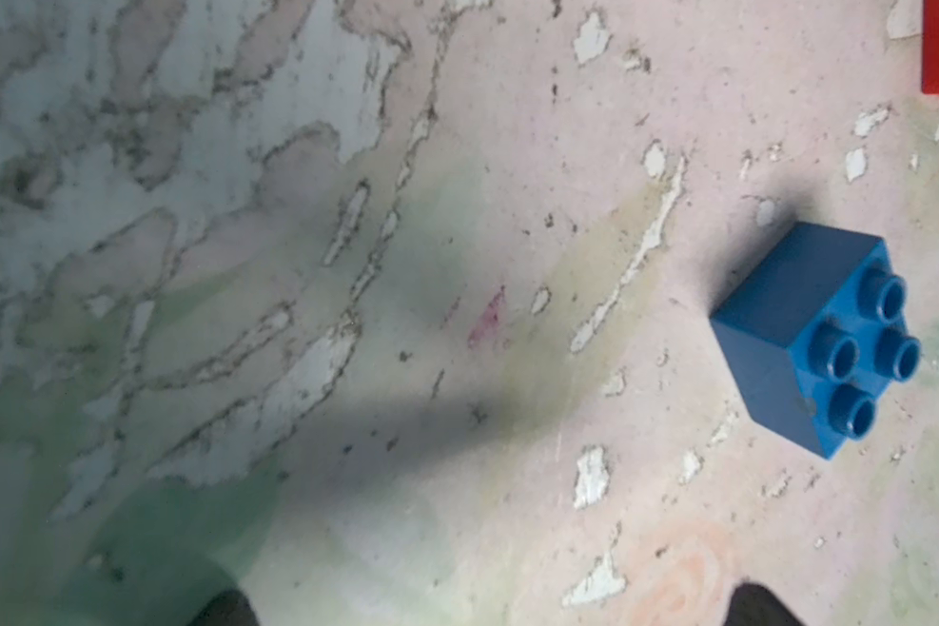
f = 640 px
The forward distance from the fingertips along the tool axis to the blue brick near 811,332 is 1.4 in.
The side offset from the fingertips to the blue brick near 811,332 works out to 2.4 in right.
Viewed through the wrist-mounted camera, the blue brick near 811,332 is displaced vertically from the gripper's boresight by 0.7 in up.
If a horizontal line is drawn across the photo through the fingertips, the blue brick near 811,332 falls above it.
